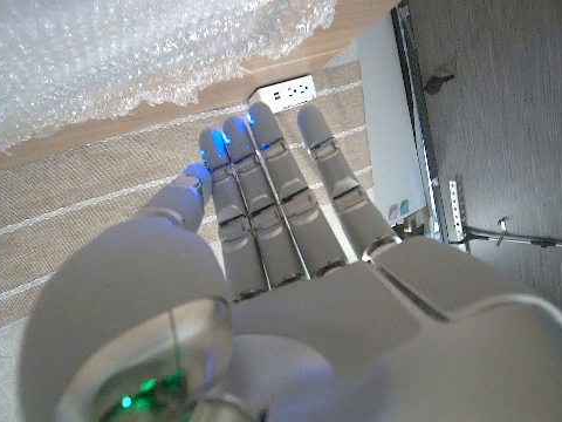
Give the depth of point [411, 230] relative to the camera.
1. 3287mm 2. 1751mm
2. 1751mm
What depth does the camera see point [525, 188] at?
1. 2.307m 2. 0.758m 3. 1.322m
3. 1.322m
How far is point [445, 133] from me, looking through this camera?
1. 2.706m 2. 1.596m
2. 1.596m
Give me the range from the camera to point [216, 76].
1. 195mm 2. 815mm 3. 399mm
3. 399mm
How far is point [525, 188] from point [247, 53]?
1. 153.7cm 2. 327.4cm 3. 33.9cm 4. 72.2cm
1. 153.7cm
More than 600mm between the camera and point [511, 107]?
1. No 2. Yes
2. Yes
